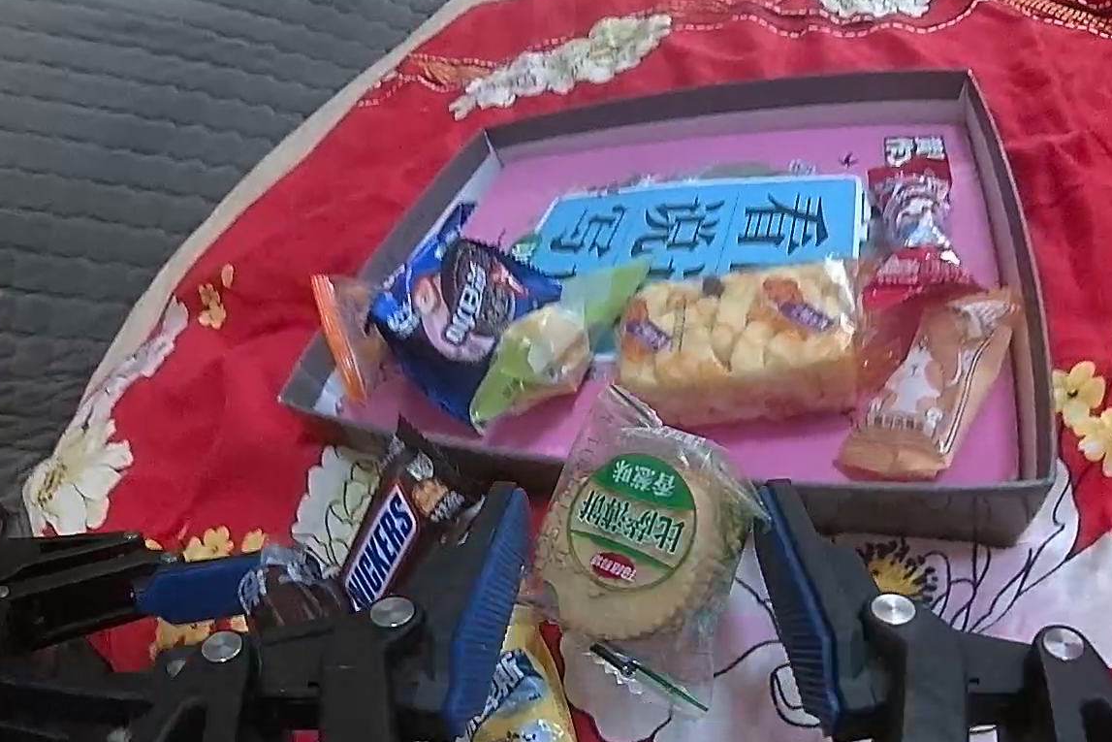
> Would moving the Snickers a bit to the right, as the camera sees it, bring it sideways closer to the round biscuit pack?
Yes.
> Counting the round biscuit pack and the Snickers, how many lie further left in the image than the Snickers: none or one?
None.
